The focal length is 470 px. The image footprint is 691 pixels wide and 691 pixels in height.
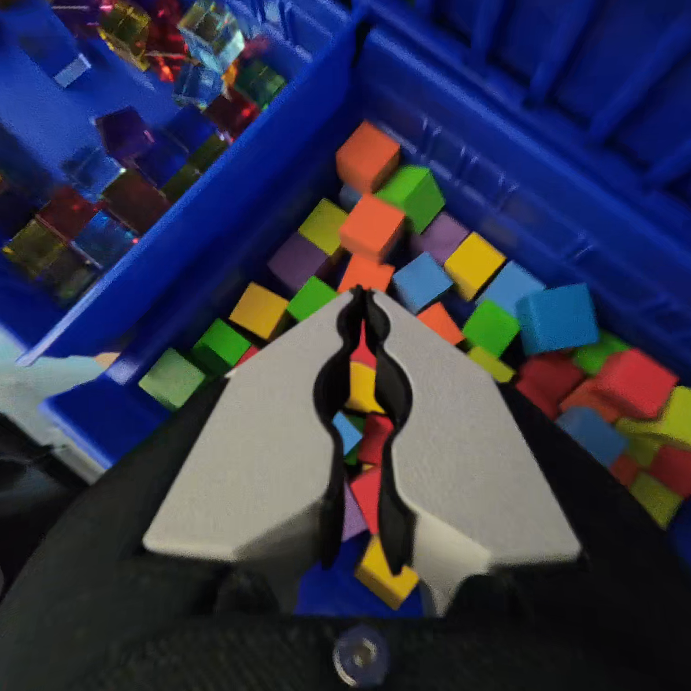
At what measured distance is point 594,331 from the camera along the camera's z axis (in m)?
0.224

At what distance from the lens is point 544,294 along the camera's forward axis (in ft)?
0.747

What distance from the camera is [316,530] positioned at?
0.235 feet

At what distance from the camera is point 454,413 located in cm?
8.6

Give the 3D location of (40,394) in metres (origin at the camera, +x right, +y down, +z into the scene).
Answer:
(-0.305, 0.049, 0.488)

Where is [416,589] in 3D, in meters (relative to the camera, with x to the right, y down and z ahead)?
(0.037, 0.122, 0.236)

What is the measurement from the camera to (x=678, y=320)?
0.213 meters

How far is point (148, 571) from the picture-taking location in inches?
2.50

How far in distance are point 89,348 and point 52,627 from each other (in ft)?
0.627

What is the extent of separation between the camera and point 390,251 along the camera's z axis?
0.264 m

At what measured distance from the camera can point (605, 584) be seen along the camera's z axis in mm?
60

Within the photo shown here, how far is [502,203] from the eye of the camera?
9.12 inches

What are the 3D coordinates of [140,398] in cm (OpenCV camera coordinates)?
(-10.1, 2.6, 24.0)
